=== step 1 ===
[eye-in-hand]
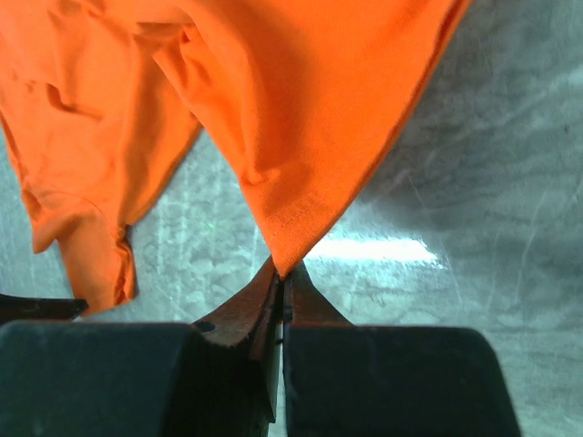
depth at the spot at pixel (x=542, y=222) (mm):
143
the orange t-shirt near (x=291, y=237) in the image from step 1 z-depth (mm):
131
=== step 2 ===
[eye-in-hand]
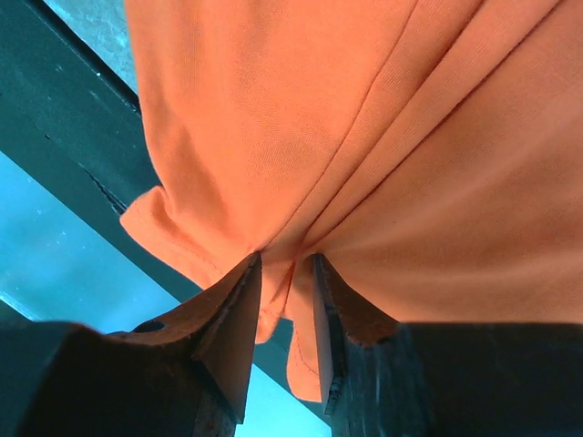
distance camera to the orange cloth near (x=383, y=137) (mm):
112
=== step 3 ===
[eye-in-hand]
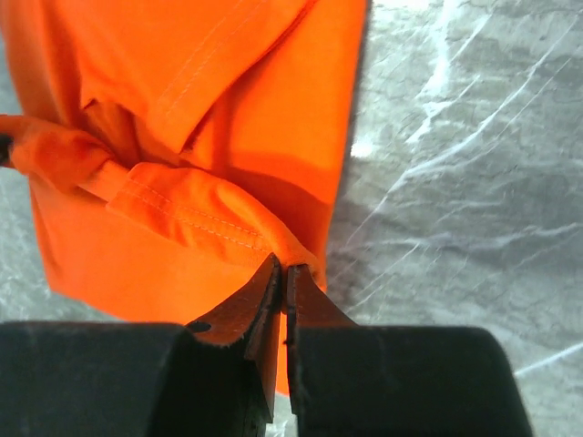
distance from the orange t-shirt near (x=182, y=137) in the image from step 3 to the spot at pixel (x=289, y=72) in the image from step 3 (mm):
58
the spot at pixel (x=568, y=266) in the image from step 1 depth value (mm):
141
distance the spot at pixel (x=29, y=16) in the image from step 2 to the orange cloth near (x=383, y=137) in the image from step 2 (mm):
152
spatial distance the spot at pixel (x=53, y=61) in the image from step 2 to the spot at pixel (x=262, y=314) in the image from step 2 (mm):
150
